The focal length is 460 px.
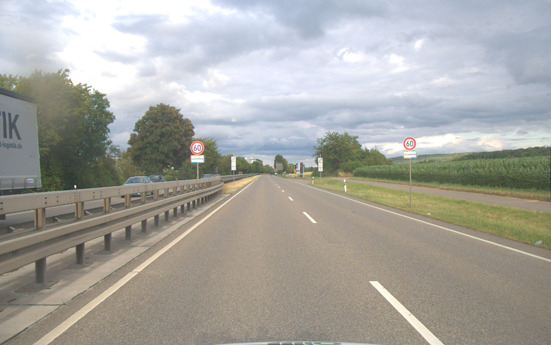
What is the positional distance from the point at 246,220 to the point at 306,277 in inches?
320

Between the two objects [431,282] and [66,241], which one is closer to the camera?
[66,241]

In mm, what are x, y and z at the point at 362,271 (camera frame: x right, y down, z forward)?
(1273, 1500, 7184)

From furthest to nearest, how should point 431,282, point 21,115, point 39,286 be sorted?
point 21,115 > point 431,282 > point 39,286

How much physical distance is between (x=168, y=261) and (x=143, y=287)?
1.78m

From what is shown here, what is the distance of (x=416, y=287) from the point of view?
6.28 metres

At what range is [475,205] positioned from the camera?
849 inches

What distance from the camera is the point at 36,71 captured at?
39981mm

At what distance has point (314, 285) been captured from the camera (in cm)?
633

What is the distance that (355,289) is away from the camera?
6.19 m

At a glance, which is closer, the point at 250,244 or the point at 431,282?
the point at 431,282

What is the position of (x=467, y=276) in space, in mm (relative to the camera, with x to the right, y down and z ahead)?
(2810, 1523, 6950)

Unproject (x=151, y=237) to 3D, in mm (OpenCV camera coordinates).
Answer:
(-3040, 1514, 10969)

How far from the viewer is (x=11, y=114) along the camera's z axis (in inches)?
564

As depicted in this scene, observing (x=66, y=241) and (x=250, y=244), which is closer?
(x=66, y=241)

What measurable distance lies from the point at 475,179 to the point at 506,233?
2282cm

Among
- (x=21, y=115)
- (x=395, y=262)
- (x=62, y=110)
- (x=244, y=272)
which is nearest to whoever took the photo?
(x=244, y=272)

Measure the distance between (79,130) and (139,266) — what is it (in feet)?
128

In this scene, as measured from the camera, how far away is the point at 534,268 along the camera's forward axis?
24.7 ft

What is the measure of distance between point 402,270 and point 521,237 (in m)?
5.20

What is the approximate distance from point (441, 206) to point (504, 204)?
268cm

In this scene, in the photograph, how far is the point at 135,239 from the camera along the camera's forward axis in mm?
10404

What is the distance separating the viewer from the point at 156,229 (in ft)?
40.7
